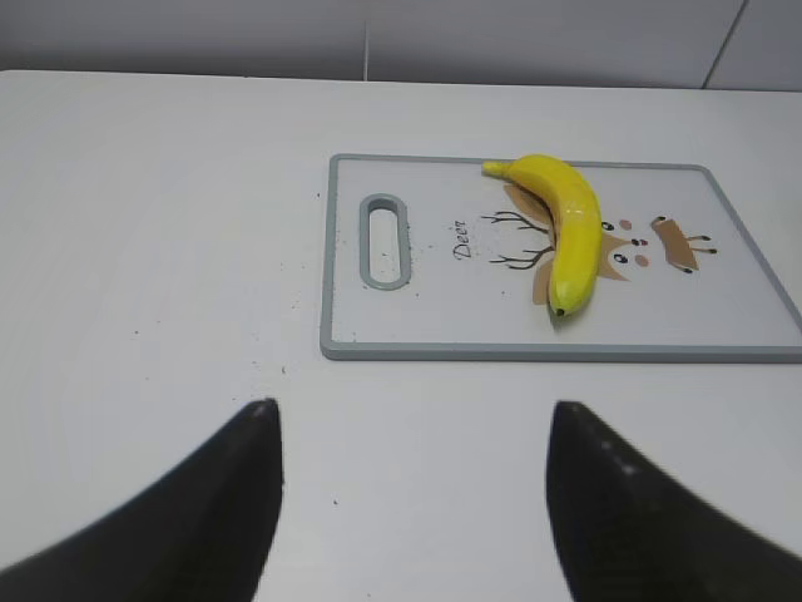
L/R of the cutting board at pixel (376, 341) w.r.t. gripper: left
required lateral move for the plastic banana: right
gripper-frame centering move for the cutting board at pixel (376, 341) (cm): 2.3 to the left and 11.5 down
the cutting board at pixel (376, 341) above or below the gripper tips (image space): above
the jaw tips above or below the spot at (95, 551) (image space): above
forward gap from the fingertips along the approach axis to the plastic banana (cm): 35.5
